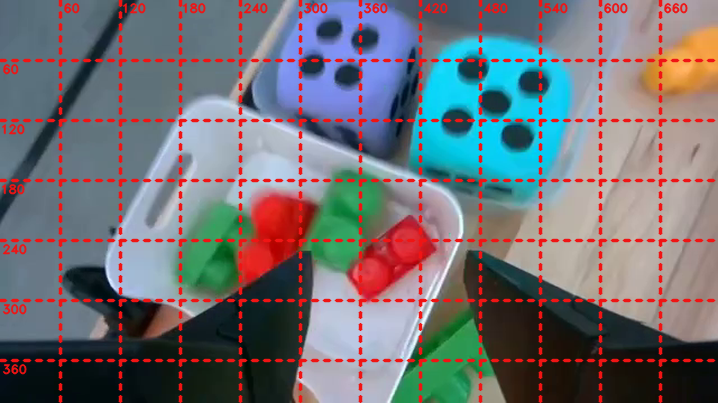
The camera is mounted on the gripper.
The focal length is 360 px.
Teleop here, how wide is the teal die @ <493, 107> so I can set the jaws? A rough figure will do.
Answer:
Around 3 inches.
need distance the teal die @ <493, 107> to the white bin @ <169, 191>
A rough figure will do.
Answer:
Around 9 inches.
